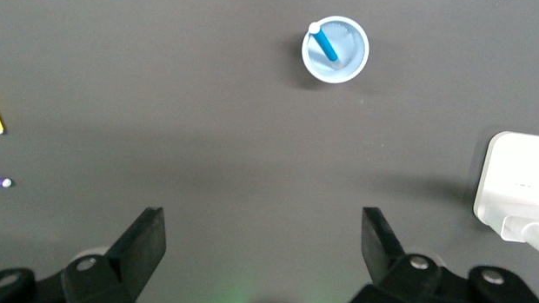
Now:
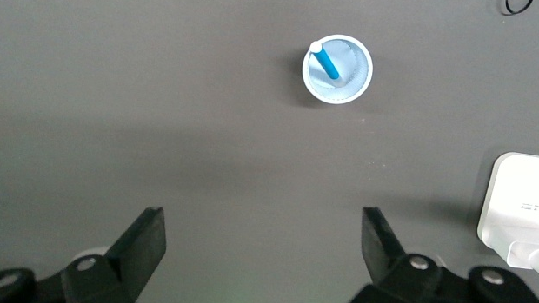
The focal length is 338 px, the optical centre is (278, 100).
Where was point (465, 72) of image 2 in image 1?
[460, 54]
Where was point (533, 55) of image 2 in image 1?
[526, 36]
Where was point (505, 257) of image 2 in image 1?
[499, 231]
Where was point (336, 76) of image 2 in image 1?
[334, 58]
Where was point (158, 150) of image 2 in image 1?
[166, 132]
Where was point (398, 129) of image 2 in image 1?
[396, 110]
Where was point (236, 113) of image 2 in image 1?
[239, 96]
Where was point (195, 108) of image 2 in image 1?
[200, 92]
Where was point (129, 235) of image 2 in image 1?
on the gripper
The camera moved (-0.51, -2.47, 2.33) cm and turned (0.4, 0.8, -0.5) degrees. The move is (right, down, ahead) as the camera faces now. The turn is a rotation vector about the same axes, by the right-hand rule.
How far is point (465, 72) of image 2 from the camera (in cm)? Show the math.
In image 1: (460, 54)
Lens distortion: small
With the camera's turn undone = (460, 54) rotated by (-0.4, -0.8, 0.5) degrees = (454, 58)
Parallax in y = 58 - 72 = -14 px
Pixels from centre = 58 - 100 = -42 px
Depth = (focal length * move down - pixels from centre * move ahead) / parallax = (338 * (-2.47) - (-42) * 2.33) / (-14) = (-834.86 - (-97.86)) / (-14) = -737 / (-14) = 52.6 cm
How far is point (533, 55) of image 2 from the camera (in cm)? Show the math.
In image 1: (526, 36)
Lens distortion: small
With the camera's turn undone = (526, 36) rotated by (-0.4, -0.8, 0.5) degrees = (519, 41)
Parallax in x = 519 - 533 = -14 px
Pixels from centre = 519 - 278 = 241 px
Depth = (focal length * move right - pixels from centre * move ahead) / parallax = (338 * (-0.51) - 241 * 2.33) / (-14) = (-172.38 - 561.53) / (-14) = -733.91 / (-14) = 52.4 cm
